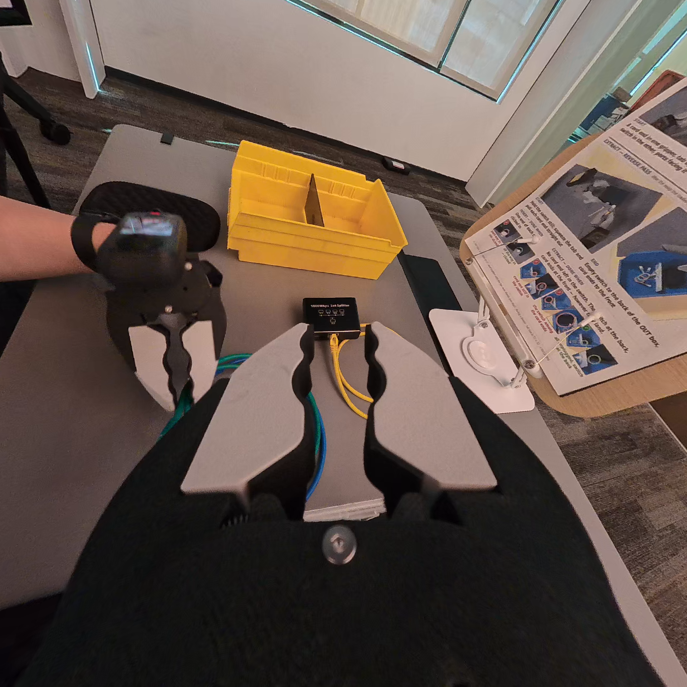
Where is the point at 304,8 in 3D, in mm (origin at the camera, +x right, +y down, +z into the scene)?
(-270, -2309, 1986)

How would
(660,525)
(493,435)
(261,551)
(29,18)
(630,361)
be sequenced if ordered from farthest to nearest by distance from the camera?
1. (660,525)
2. (29,18)
3. (630,361)
4. (493,435)
5. (261,551)

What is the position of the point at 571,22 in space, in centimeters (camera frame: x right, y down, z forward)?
(184.6, -259.6, 233.3)

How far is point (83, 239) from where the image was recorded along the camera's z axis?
298 millimetres

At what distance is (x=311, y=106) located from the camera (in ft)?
7.986

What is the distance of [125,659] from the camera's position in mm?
39

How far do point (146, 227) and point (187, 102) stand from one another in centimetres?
292.6

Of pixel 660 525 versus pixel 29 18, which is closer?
pixel 29 18

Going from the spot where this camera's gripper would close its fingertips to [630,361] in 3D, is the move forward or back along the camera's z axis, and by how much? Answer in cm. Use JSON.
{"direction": "forward", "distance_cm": 16.8}

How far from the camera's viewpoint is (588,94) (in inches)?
99.40

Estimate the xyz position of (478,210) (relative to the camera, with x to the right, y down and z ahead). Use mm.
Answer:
(1454, -1438, 3110)

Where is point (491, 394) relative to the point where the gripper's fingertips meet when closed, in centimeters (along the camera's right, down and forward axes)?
(26.3, 9.7, 36.6)

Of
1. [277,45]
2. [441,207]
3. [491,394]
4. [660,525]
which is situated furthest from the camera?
[441,207]

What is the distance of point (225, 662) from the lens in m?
0.038

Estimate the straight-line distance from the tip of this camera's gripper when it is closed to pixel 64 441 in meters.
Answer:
0.318

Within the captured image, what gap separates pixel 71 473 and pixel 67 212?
1602 mm

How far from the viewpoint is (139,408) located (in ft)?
1.040

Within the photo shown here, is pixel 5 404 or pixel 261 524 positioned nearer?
pixel 261 524

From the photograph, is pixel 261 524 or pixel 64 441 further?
pixel 64 441

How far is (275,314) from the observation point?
0.452 metres

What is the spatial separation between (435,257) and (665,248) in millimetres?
440

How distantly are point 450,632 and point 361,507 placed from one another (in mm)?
333

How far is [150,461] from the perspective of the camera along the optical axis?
0.068 meters

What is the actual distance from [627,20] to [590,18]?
27.8cm

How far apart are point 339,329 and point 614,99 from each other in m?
3.789

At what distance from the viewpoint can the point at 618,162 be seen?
1.172 feet

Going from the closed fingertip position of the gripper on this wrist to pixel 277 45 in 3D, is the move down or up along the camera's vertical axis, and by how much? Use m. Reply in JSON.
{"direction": "up", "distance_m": 2.162}
